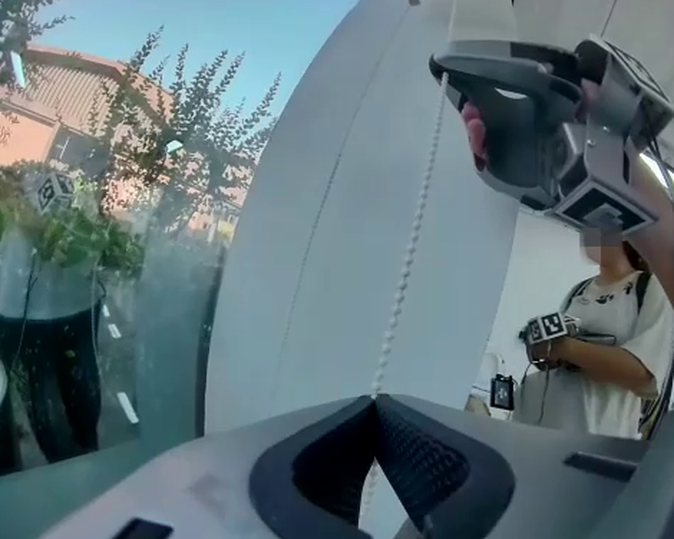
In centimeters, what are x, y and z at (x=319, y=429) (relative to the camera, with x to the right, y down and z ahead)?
(-0.8, 5.7, 6.6)

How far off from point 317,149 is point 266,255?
171 millimetres

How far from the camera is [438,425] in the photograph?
0.198 feet

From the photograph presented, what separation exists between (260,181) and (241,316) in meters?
0.205

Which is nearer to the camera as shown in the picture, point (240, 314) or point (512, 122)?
point (512, 122)

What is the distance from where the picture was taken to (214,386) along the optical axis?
321 millimetres

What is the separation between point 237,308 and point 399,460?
0.303 meters

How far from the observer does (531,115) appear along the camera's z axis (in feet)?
0.347

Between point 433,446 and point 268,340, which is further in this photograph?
point 268,340

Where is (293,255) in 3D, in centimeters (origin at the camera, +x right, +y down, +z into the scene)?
(-6.0, -1.9, 29.9)

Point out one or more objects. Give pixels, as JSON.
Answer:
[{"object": "chain", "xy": [403, 281]}]

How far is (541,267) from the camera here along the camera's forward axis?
1809 millimetres

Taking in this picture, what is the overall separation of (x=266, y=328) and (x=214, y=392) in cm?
16.7

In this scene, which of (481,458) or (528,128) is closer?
(481,458)

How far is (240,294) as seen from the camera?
0.315 meters

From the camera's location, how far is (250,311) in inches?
12.18

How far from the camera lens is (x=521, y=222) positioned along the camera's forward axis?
1.992 m

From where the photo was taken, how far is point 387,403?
0.275 ft
